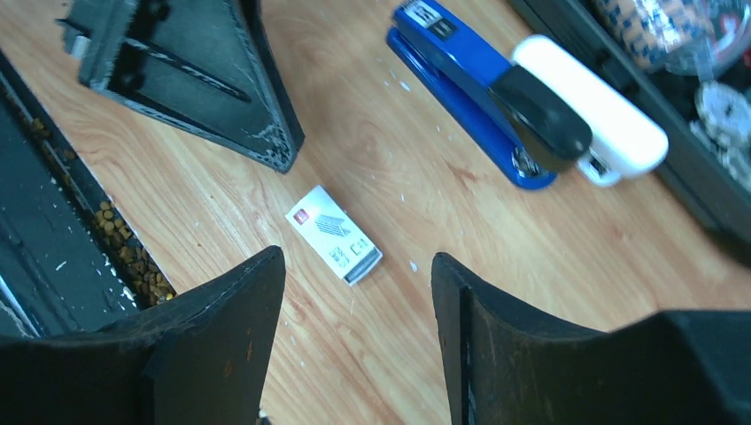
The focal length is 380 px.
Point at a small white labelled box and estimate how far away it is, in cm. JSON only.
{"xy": [332, 234], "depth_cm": 24.0}
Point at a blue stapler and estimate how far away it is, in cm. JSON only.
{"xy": [522, 124], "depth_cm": 20.5}
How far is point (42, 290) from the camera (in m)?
0.256
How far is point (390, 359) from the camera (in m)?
0.249
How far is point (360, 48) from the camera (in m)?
0.269
